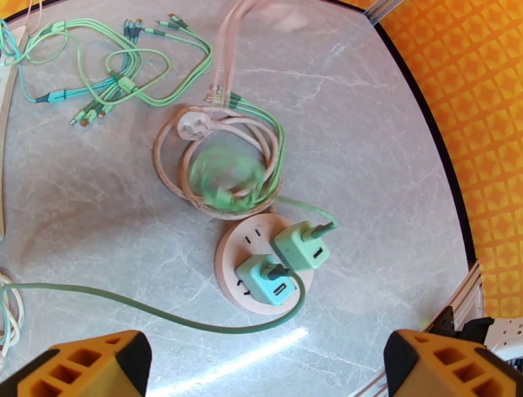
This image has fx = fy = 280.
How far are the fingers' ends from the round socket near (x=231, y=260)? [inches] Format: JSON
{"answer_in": 7.1}
